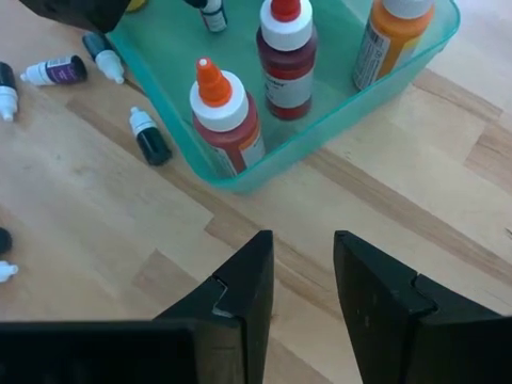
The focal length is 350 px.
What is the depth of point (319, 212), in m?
0.248
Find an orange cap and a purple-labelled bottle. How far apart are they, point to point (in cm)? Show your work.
Orange cap: at (213, 84), depth ≈ 15.5 cm
Purple-labelled bottle: at (58, 70), depth ≈ 26.7 cm
Gap in the image plane ≈ 14.9 cm
Depth gap = 26.7 − 15.5 = 11.2 cm
Distance = √(gap in the image plane² + depth gap²) = √(14.9² + 11.2²) = 18.6 cm
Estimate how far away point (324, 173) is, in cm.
25.5
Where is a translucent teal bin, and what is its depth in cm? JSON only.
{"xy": [162, 37], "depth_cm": 28.9}
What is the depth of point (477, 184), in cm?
24.7
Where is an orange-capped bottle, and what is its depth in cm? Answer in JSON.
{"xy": [399, 21], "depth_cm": 19.4}
